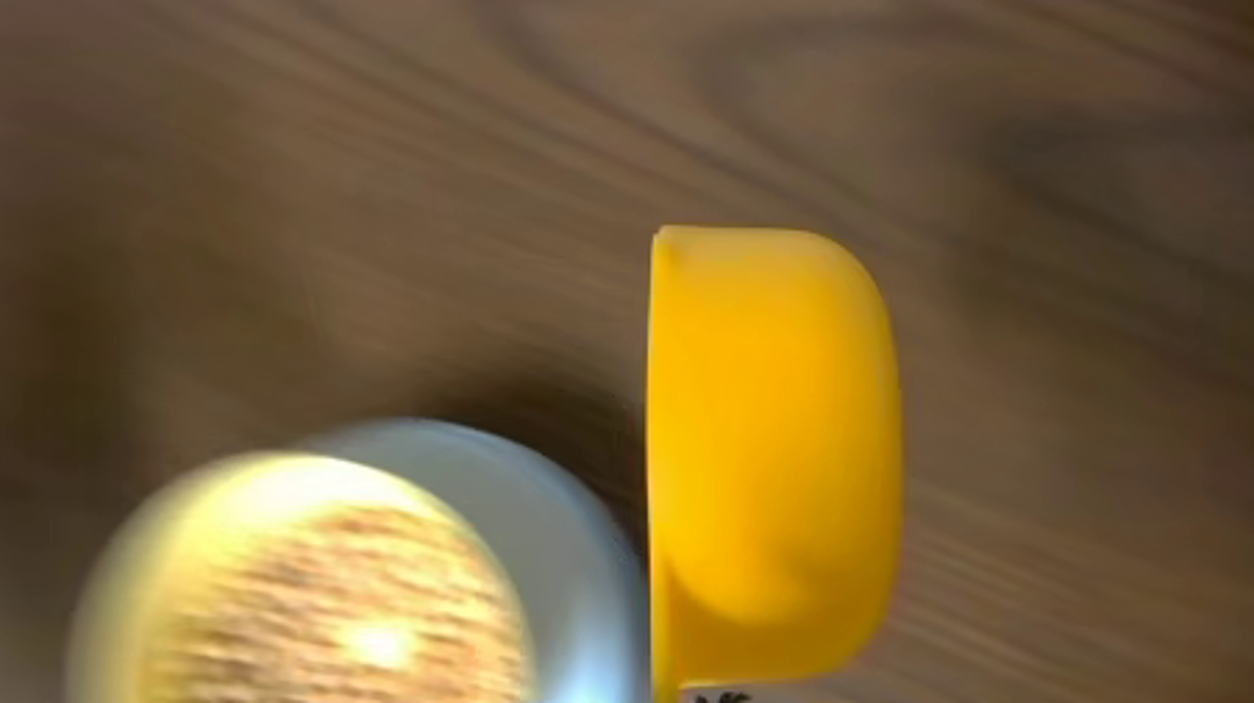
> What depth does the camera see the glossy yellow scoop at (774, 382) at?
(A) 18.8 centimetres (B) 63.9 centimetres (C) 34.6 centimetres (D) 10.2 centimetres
(D)
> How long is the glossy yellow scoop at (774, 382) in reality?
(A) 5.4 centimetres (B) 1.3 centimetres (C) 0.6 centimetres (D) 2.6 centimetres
(A)
